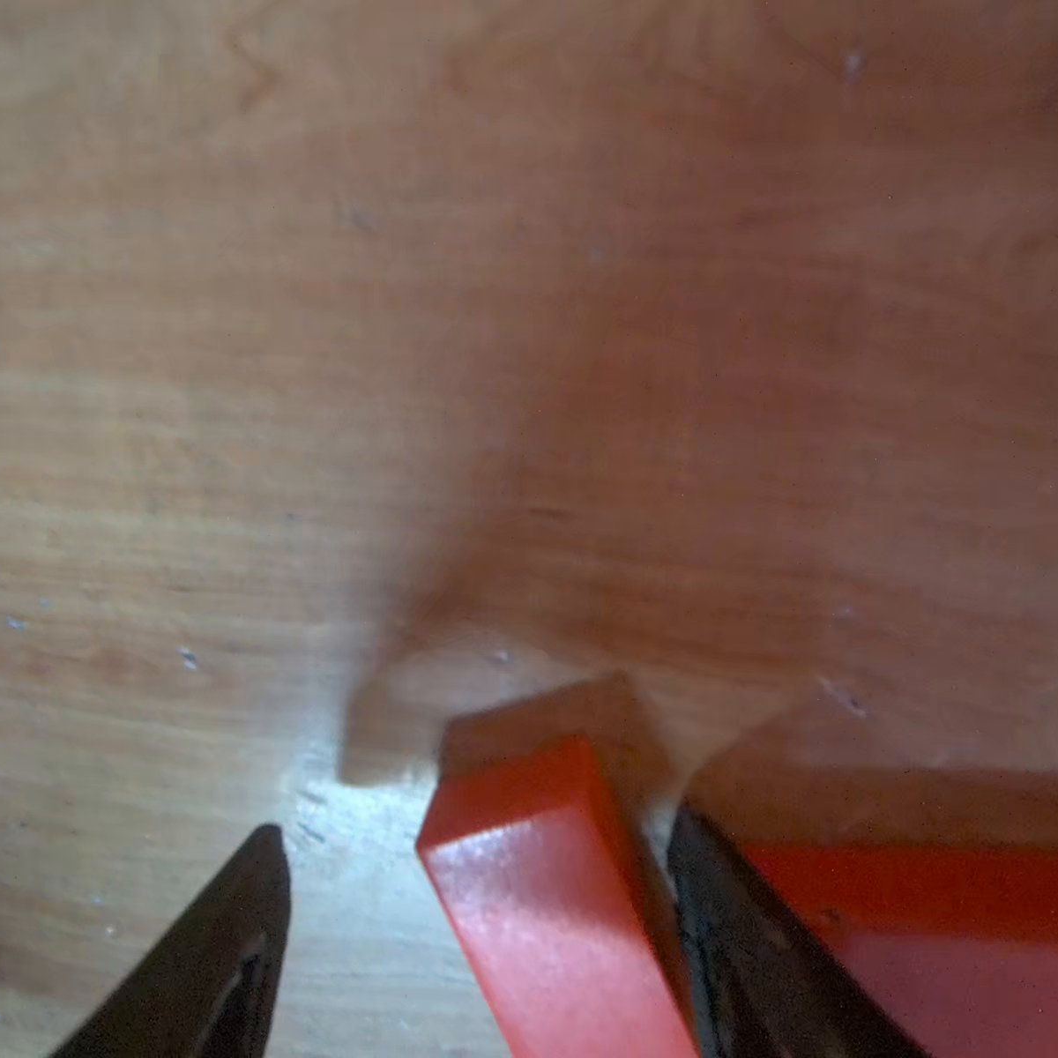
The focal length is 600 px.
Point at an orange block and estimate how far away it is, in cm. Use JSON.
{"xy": [526, 850], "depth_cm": 8.6}
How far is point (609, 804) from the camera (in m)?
0.10
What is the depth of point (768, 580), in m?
0.09
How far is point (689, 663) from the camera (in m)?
0.10
